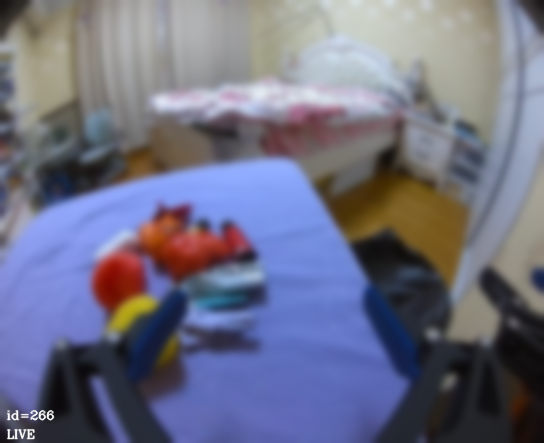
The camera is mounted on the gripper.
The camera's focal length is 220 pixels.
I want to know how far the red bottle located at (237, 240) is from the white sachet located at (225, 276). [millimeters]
49
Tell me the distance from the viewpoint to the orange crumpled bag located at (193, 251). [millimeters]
196
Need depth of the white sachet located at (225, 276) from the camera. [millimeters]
204
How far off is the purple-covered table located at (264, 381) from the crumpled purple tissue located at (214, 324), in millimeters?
63
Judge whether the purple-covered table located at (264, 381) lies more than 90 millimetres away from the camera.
Yes
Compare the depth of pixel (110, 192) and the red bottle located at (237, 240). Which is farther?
pixel (110, 192)
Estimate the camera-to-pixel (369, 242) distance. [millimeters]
444
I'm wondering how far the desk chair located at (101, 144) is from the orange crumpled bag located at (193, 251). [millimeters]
2569
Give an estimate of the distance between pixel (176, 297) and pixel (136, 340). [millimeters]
37
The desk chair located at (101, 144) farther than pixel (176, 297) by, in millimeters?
1684
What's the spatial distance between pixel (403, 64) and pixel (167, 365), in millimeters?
2663
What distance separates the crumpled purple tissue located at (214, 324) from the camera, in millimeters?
163
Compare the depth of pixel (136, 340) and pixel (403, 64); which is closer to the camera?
pixel (136, 340)
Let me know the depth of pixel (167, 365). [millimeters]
148
